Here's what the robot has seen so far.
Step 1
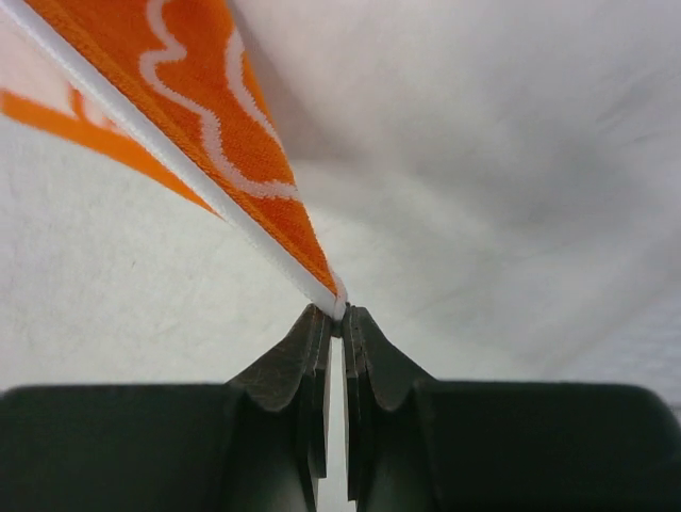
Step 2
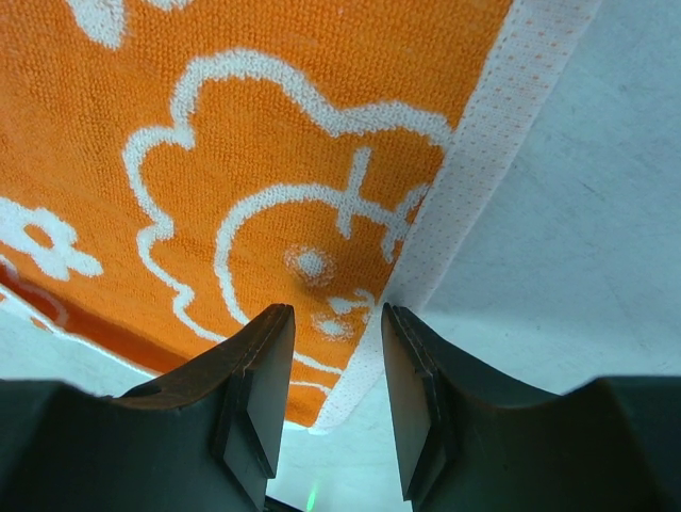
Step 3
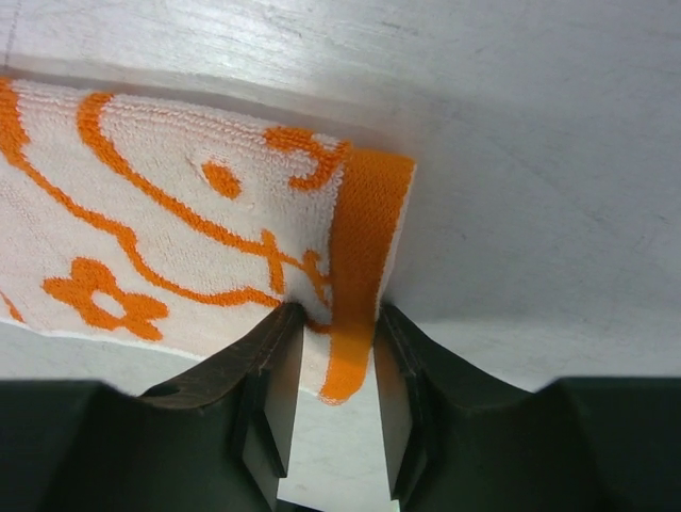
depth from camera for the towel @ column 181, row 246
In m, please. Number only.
0.128

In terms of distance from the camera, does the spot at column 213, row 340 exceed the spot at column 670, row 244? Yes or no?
yes

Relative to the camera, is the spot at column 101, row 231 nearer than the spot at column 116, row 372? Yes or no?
yes

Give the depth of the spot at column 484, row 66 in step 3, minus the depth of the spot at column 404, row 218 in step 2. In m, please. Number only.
-0.038

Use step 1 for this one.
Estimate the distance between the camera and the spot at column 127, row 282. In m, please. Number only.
0.282

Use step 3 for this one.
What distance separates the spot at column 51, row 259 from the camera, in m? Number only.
0.146

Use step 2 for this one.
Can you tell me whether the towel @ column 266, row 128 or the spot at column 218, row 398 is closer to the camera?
spot at column 218, row 398

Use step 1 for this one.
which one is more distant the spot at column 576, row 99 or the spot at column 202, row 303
spot at column 202, row 303

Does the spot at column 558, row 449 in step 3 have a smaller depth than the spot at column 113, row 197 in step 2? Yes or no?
yes

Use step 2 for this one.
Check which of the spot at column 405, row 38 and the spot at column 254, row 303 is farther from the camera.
spot at column 254, row 303

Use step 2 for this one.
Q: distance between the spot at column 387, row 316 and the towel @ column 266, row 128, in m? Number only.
0.072

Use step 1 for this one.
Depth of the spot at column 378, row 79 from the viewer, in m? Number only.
0.197

